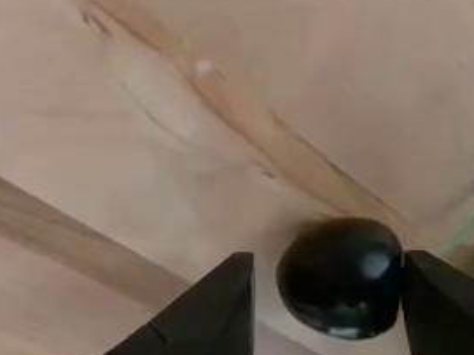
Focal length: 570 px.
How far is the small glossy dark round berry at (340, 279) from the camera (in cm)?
11.7
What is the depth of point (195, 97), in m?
0.103
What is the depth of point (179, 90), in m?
0.101
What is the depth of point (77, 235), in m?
0.118
